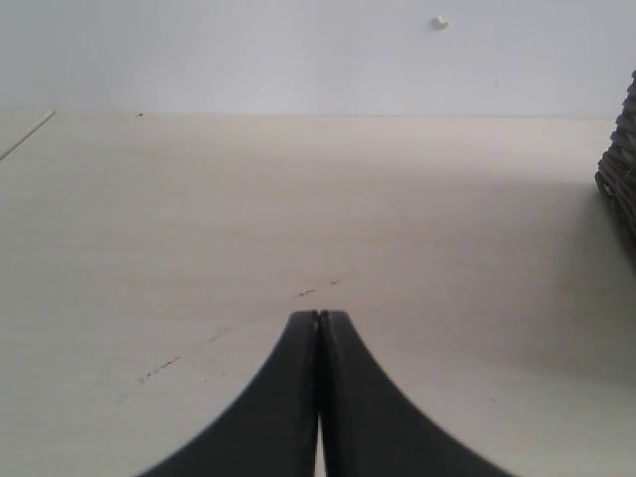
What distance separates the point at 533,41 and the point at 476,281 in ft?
1.28

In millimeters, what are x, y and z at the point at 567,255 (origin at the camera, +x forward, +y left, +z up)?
(427, -218, -34)

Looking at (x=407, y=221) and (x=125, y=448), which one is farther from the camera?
(x=407, y=221)

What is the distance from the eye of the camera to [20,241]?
437 mm

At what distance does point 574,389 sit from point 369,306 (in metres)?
0.14

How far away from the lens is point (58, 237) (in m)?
0.45

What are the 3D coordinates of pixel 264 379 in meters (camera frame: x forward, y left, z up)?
(0.084, 0.009, -0.028)

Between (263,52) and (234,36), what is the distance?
41mm

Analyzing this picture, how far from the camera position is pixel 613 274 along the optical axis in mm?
406

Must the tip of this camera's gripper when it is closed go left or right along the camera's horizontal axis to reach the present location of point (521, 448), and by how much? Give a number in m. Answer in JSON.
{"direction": "right", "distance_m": 0.115}

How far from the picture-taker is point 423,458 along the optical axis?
0.06 metres

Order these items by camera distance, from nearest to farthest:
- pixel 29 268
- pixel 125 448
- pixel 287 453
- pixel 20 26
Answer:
pixel 287 453, pixel 125 448, pixel 29 268, pixel 20 26

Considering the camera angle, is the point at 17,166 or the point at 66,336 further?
the point at 17,166

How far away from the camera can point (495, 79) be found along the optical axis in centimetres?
66.0

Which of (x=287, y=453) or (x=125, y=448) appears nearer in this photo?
(x=287, y=453)

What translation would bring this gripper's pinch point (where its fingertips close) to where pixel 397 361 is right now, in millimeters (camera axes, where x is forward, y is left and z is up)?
(212, -53, -66)

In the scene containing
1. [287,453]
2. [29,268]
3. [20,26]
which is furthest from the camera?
[20,26]

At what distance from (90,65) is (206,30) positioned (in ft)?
0.53

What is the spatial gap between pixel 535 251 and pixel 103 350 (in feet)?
1.16

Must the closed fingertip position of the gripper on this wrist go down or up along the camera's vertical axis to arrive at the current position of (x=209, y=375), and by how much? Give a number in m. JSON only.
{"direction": "down", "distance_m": 0.072}

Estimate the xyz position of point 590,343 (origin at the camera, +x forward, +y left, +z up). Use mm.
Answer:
(346, -192, -89)

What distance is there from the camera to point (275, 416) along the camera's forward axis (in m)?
0.07

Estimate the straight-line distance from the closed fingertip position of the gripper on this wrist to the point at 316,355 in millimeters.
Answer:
26

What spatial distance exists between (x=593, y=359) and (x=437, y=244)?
149 mm

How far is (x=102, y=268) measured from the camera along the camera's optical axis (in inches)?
16.05

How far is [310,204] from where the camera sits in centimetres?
49.3

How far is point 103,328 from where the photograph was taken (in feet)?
1.16
